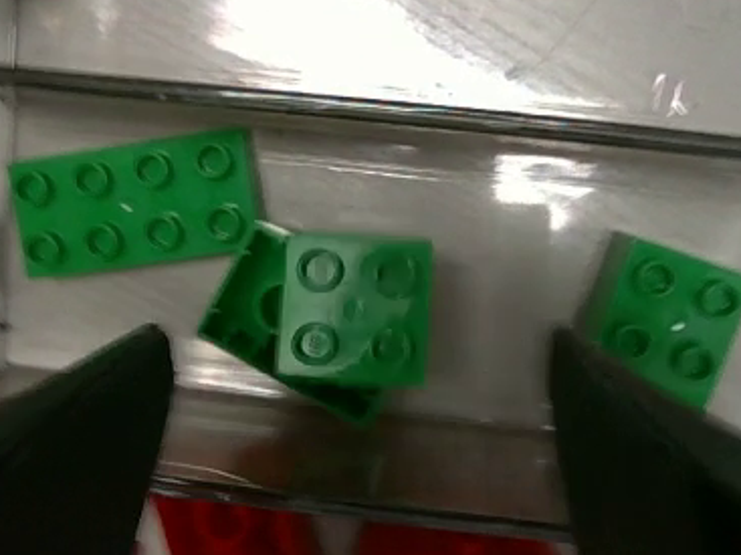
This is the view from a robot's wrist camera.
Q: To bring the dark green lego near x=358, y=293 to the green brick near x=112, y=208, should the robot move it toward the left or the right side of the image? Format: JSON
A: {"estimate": "left"}
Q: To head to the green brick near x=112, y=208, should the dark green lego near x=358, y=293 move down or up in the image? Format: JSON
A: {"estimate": "up"}
